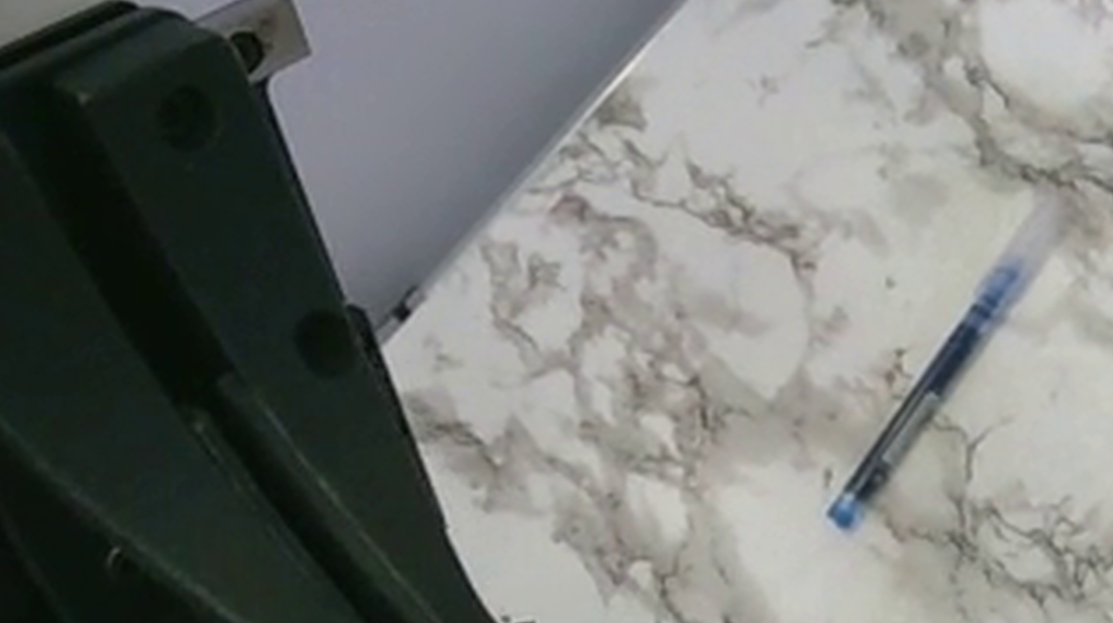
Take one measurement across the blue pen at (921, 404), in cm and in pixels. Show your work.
Real size ≈ 14.0 cm
Endpoints: (841, 523), (1054, 211)
Size in the image = √((1054 − 841)² + (523 − 211)²) = 378 px
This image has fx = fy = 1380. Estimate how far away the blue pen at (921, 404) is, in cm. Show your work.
Distance = focal length × real size / size in the image = 1380 × 14.0 / 378 = 51.1 cm
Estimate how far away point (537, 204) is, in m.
0.68
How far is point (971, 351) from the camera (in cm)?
50.0
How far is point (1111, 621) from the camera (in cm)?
43.1
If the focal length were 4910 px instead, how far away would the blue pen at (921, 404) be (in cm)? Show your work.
Distance = focal length × real size / size in the image = 4910 × 14.0 / 378 = 181.9 cm
